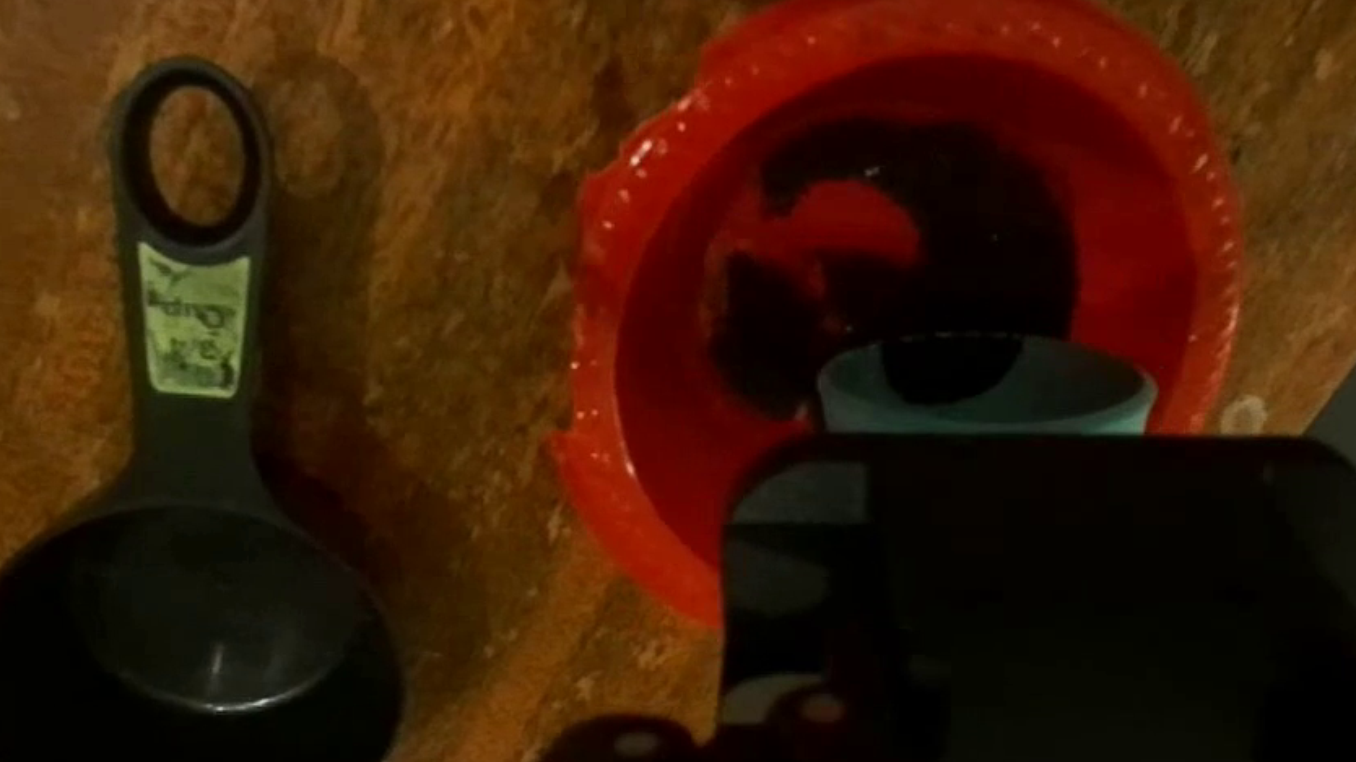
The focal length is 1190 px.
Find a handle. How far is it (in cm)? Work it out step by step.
Location: (192, 265)
Opposite edges: (191, 57), (191, 501)
Span in the image = 501 - 57 = 444 px
Real span ~ 7.9 cm
Depth = focal length * real span / span in the image = 1190 * 7.9 / 444 = 21.2 cm
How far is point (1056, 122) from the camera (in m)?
0.24
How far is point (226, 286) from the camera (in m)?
0.20
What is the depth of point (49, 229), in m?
0.23
